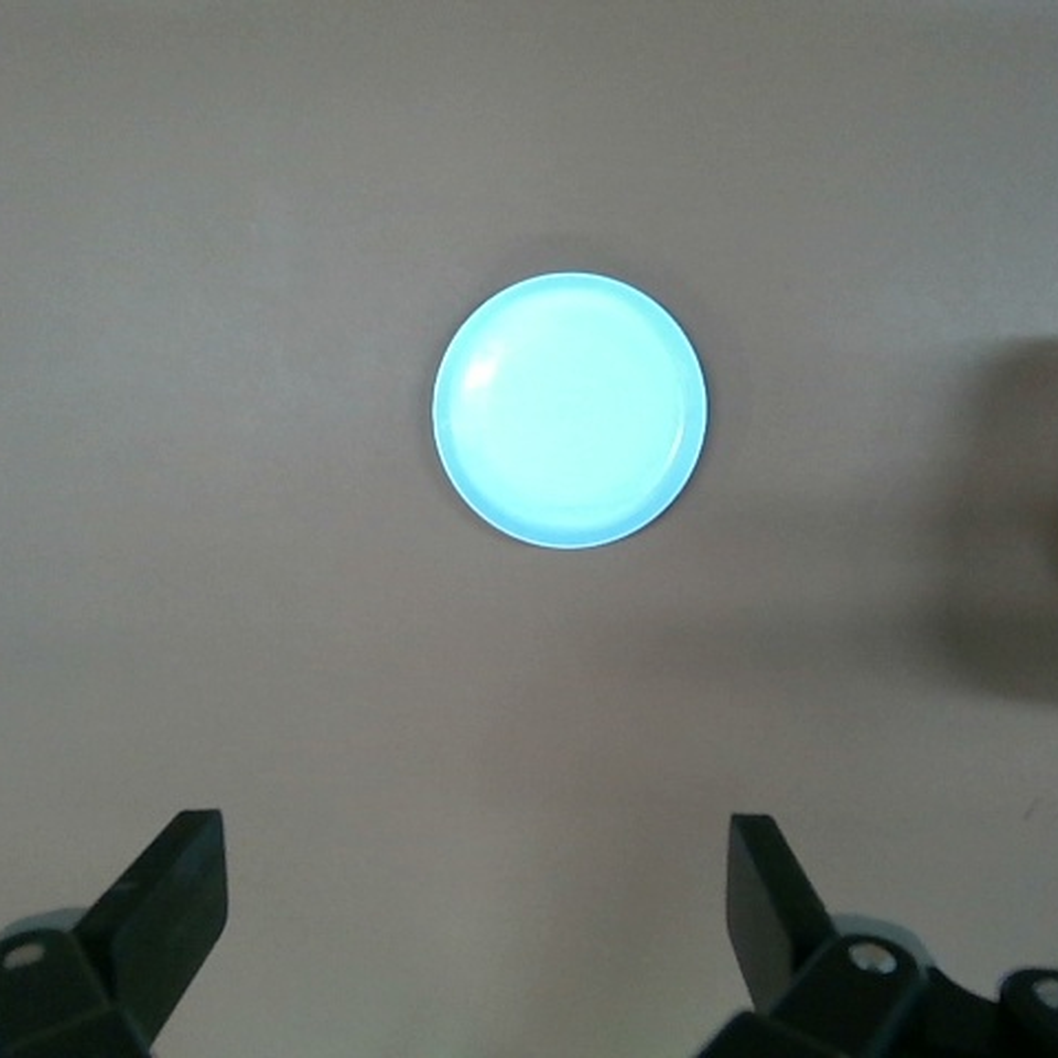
3 inches wide hole, the blue plate pass or not
(yes/no) Answer: no
